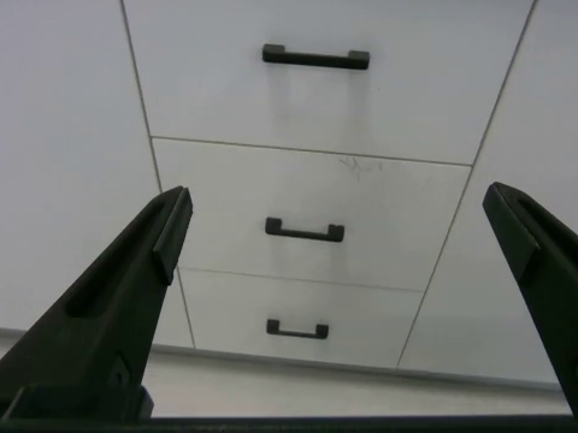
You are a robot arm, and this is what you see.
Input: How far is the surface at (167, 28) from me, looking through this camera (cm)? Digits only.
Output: 38.4
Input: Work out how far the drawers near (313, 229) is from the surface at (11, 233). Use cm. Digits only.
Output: 43.6
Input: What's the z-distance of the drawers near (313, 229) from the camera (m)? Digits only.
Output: 0.509
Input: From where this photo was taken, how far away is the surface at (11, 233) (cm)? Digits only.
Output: 58.5
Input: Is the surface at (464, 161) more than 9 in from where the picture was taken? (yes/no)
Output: yes
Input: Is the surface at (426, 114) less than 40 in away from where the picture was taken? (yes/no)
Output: yes
